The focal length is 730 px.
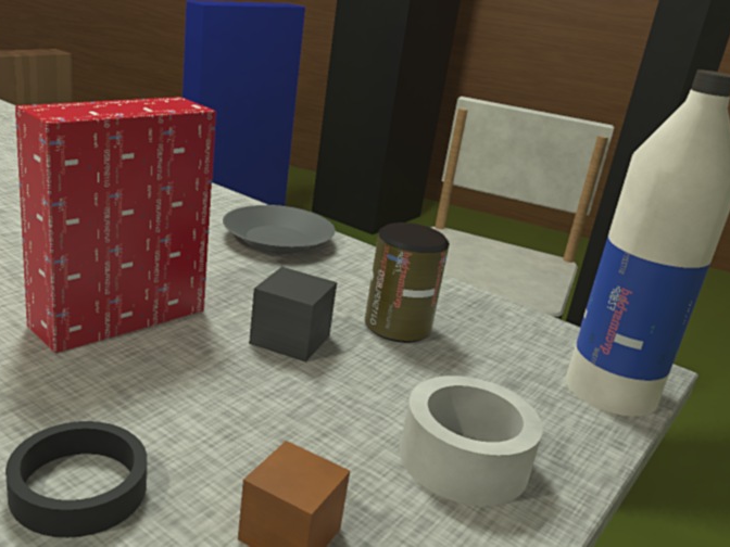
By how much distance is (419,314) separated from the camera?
2.484 feet

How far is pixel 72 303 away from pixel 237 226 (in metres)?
0.35

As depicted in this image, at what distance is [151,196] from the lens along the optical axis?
0.67m

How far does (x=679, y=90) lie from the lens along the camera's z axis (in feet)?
4.75

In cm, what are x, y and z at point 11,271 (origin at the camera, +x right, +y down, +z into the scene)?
(-39.2, -0.2, 78.7)

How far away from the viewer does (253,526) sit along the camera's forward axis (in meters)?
0.47

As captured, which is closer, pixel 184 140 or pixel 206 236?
pixel 184 140

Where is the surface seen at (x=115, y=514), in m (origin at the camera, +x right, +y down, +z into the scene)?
(-0.166, 0.161, 0.476)

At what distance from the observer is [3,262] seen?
2.643 feet

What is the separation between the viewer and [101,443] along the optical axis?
0.54 m

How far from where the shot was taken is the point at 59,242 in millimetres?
614

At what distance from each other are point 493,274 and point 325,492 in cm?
152.9

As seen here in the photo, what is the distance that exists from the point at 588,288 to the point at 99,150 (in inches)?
50.29

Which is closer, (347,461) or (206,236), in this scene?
(347,461)

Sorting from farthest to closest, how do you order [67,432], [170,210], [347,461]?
[170,210] > [347,461] > [67,432]

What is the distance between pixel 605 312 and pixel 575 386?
0.287ft

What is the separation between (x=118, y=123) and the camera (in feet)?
2.01

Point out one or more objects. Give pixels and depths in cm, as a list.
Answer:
- can (405, 281): 73.9 cm
- cube (292, 313): 69.2 cm
- block (292, 499): 45.6 cm
- bottle (657, 253): 64.3 cm
